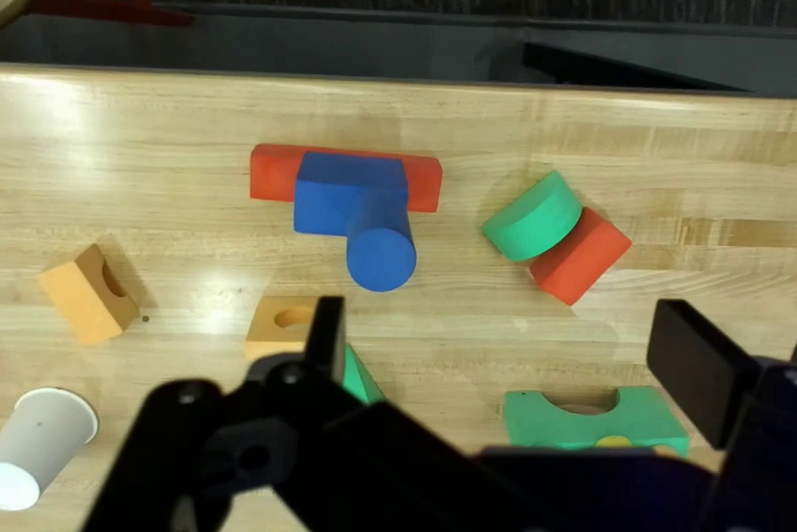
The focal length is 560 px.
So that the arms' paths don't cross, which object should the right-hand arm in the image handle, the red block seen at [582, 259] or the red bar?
the red block

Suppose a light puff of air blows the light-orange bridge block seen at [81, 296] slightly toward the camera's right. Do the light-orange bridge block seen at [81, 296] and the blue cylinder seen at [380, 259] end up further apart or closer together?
closer together

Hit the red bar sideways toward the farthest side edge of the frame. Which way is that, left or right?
right

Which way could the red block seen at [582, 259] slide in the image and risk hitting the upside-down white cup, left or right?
left

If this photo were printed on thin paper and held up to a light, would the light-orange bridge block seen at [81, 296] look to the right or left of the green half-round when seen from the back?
right

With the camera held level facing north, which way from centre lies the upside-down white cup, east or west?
west

